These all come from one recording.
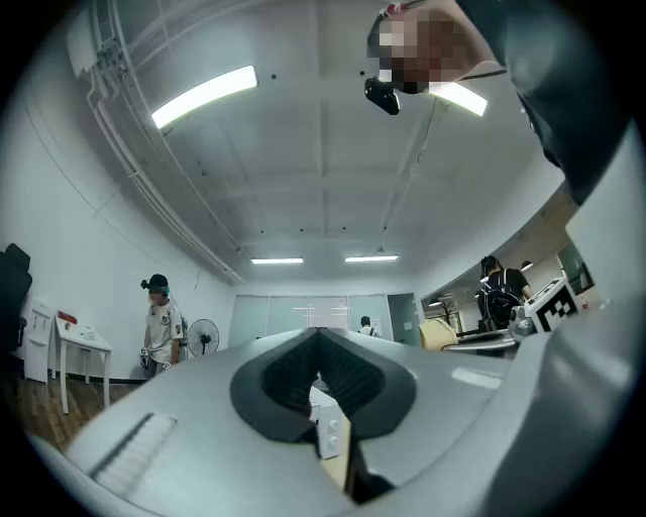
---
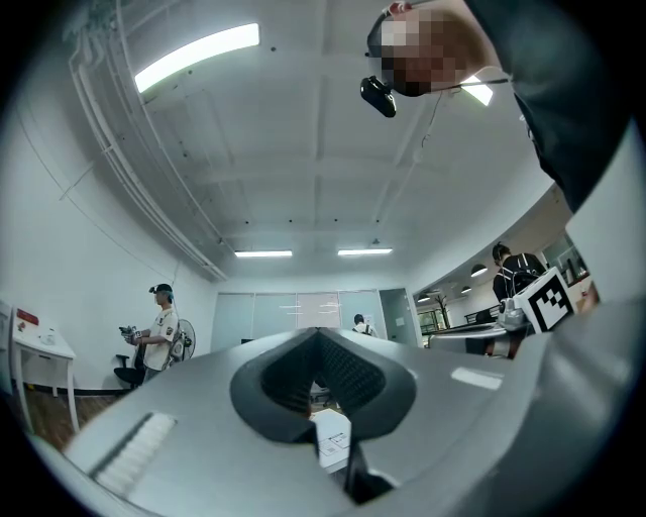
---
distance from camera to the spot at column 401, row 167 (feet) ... 8.7
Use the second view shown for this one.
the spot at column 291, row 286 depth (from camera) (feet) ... 14.1
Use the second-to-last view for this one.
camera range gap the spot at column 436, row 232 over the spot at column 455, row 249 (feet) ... 2.3
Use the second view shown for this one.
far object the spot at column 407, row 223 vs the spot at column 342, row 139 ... spot at column 407, row 223
